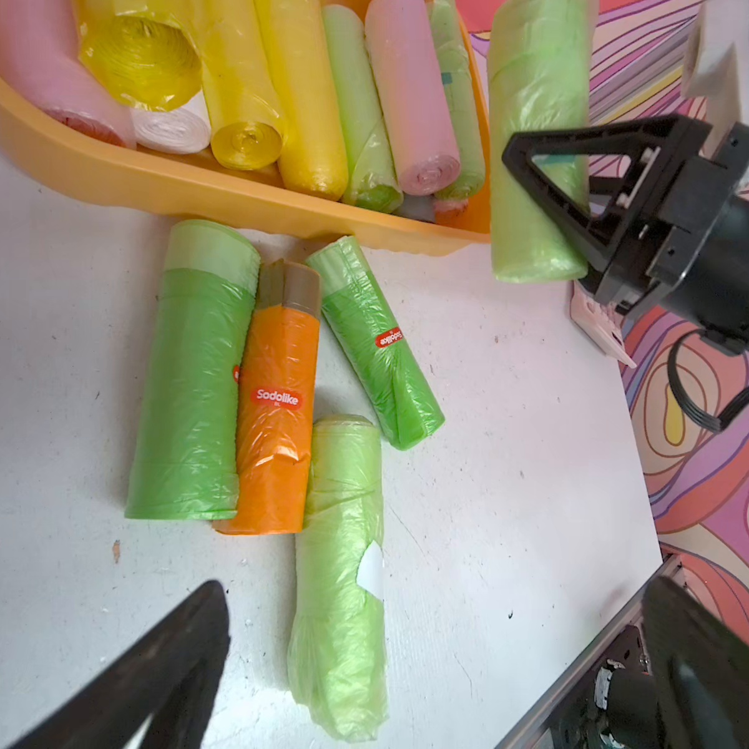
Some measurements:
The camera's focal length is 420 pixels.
Under 9.9 inches from my fingertips to the storage box at (140, 175)? True or false?

True

